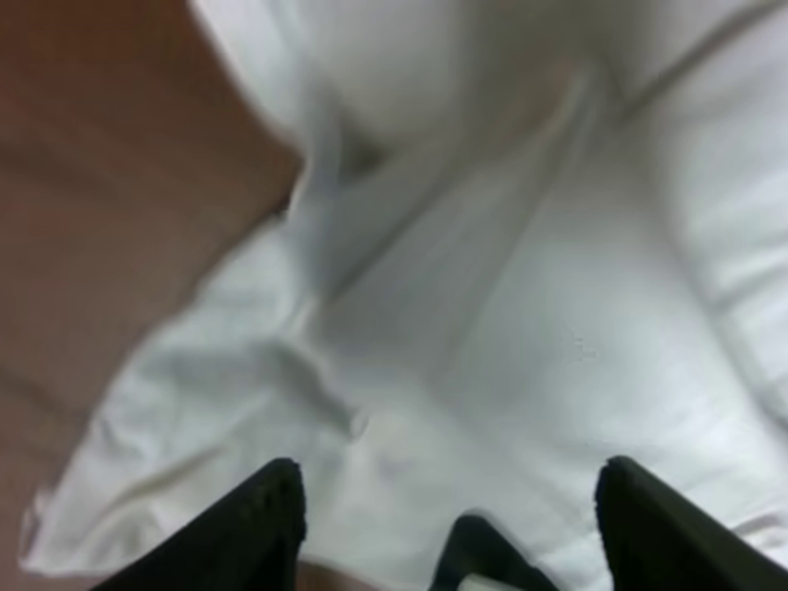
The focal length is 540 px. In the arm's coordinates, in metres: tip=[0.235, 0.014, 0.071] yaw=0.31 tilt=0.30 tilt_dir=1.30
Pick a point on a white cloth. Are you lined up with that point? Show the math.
White cloth: at (453, 337)
Where the gripper would land: (406, 347)
Gap right in the image ≈ 0.017 m
Gap up in the image ≈ 0.003 m
Image right, in the arm's axes = (cos(yaw), sin(yaw)) = (cos(0.31), sin(0.31)) = (0.952, 0.305)
Image up, in the arm's axes = (-sin(yaw), cos(yaw)) = (-0.305, 0.952)
Move = gap right · image right + gap up · image up = 0.017 · (0.952, 0.305) + 0.003 · (-0.305, 0.952) = (0.015, 0.008) m
Goal = tip + move = (0.235, 0.014) + (0.015, 0.008) = (0.250, 0.022) m
Length of the move = √(0.015² + 0.008²) = 0.017 m
Lined up (within 0.02 m)? 0.017 < 0.02, so yes
